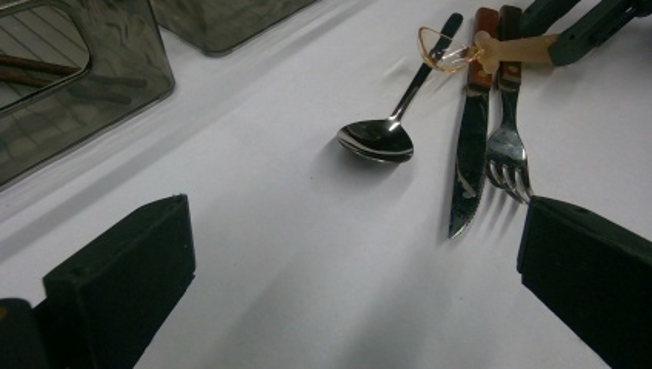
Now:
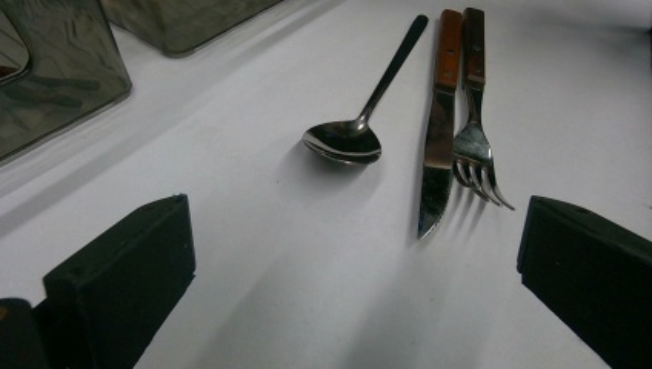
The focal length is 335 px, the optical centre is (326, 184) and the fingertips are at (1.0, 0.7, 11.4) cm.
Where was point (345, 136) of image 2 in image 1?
[378, 135]
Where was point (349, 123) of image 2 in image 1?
[382, 122]
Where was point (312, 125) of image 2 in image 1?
[346, 123]
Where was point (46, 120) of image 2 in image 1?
[100, 116]
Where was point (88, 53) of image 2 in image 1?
[138, 53]
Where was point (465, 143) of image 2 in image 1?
[498, 144]
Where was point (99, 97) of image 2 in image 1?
[146, 94]
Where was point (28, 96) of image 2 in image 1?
[86, 93]
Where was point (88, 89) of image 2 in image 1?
[137, 87]
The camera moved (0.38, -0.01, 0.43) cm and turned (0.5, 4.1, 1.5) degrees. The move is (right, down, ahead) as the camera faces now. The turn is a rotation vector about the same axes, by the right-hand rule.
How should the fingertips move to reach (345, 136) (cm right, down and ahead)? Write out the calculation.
Match in image 1: (378, 135)
Lens distortion: small
Corrected for the turn = (378, 135) rotated by (-0.5, -4.1, -1.5) degrees = (352, 137)
Parallax in x = 352 - 345 = 7 px, too small to triangulate
Depth ≈ 16.0 cm
Right of the camera = (x - centre x) × depth / focal length = (345 - 326) × 16.0 / 335 = 0.9 cm
Down from the camera = (y - centre y) × depth / focal length = (136 - 184) × 16.0 / 335 = -2.3 cm
From the fingertips = (right, down, depth) - fingertips = (0.9, -2.3, 16.0) - (1.0, 0.7, 11.4) = (-0.1, -3.0, 4.6) cm
If I closed now, would that point be between the fingertips? no
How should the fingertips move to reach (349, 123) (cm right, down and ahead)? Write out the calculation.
Match in image 1: (382, 122)
Lens distortion: small
Corrected for the turn = (382, 122) rotated by (-0.5, -4.1, -1.5) degrees = (356, 124)
Parallax in x = 356 - 349 = 7 px, too small to triangulate
Depth ≈ 17.4 cm
Right of the camera = (x - centre x) × depth / focal length = (349 - 326) × 17.4 / 335 = 1.2 cm
Down from the camera = (y - centre y) × depth / focal length = (123 - 184) × 17.4 / 335 = -3.2 cm
From the fingertips = (right, down, depth) - fingertips = (1.2, -3.2, 17.4) - (1.0, 0.7, 11.4) = (0.2, -3.9, 6.0) cm
If I closed now, would that point be between the fingertips? no
